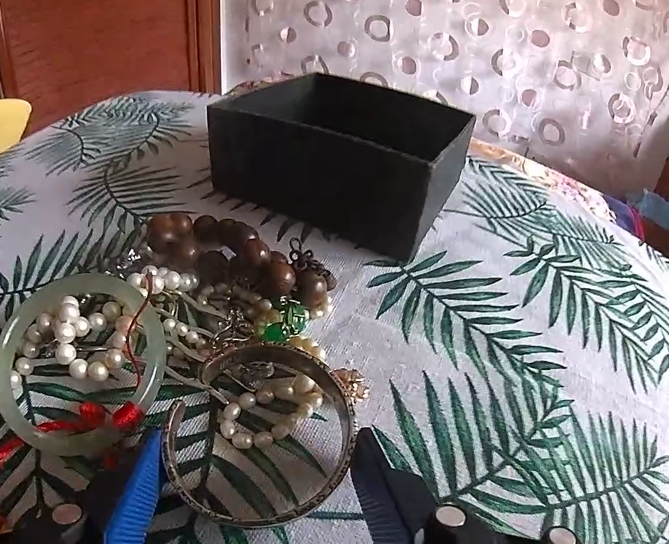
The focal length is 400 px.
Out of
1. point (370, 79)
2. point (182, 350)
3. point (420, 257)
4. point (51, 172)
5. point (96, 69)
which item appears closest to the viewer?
point (182, 350)

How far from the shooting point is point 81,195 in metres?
0.233

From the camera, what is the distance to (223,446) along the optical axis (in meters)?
0.120

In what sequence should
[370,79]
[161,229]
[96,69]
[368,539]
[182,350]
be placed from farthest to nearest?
[370,79] → [96,69] → [161,229] → [182,350] → [368,539]

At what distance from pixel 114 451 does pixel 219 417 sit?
0.039m

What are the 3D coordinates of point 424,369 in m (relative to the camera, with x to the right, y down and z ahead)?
(0.037, 0.038, 0.158)

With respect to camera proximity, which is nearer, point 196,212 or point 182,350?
point 182,350

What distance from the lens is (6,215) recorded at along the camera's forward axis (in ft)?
0.694

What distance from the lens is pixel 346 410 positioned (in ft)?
0.386

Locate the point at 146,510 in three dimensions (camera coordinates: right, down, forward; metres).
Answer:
(-0.044, 0.057, 0.076)

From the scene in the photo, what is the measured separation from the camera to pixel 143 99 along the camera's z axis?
41.2 centimetres

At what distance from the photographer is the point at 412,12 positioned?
167.9 cm

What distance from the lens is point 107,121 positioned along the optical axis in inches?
13.78

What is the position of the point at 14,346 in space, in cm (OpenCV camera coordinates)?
(-12.3, 2.5, 11.7)

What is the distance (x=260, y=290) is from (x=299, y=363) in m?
0.043

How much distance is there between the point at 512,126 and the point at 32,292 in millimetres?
2146

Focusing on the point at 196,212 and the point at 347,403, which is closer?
the point at 347,403

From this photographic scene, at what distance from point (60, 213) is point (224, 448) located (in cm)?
19.7

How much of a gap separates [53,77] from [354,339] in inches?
40.07

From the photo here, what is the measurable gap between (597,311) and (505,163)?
3.656ft

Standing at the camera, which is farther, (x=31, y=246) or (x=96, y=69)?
(x=96, y=69)

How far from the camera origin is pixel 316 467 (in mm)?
120

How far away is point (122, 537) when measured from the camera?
0.058 meters
